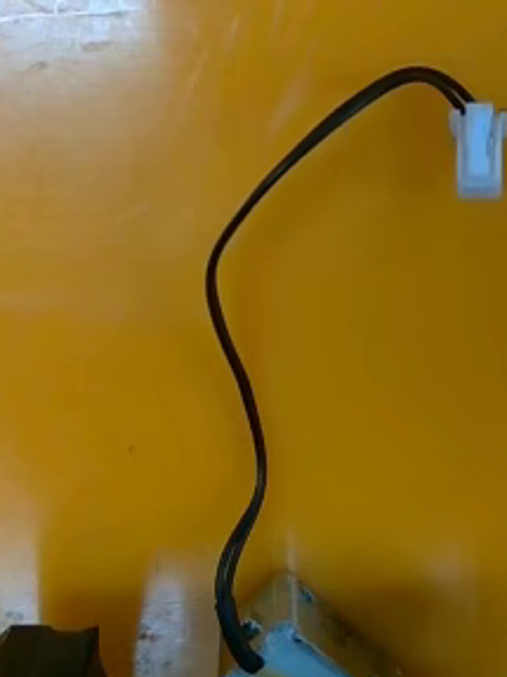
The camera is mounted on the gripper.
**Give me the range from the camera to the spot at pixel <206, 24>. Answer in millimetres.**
91 mm

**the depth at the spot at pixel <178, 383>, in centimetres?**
10.4 cm

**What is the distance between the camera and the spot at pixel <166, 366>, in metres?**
0.103 m

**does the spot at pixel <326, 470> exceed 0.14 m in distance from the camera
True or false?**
False

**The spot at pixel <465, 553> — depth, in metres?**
0.110 m

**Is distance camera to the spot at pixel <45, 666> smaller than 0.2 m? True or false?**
True

